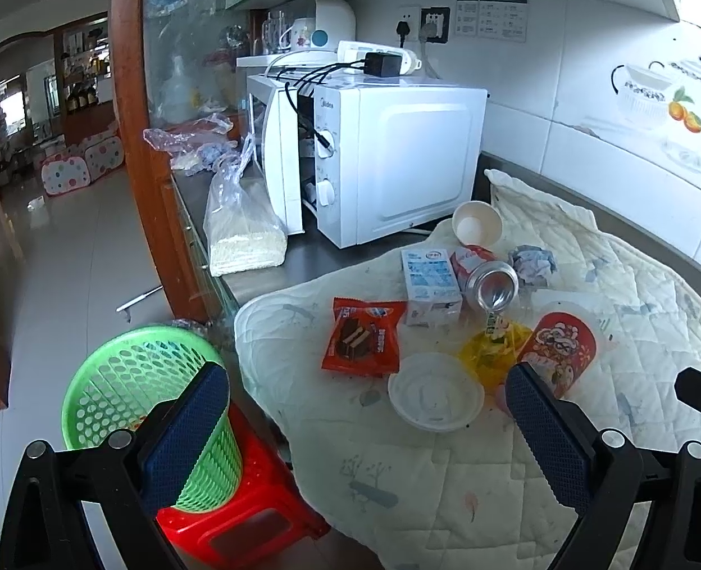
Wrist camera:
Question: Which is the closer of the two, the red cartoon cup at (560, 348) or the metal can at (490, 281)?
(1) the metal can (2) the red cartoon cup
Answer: (2)

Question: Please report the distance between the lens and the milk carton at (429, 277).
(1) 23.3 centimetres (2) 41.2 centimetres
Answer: (2)

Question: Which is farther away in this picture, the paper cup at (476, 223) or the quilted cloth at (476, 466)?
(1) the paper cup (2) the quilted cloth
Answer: (1)

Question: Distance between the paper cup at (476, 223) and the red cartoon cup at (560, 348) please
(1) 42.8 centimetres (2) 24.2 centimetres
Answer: (2)

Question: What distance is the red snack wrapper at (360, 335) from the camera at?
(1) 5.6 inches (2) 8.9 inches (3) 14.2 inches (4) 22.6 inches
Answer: (3)

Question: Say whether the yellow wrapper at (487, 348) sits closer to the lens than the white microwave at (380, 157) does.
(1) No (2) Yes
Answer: (2)

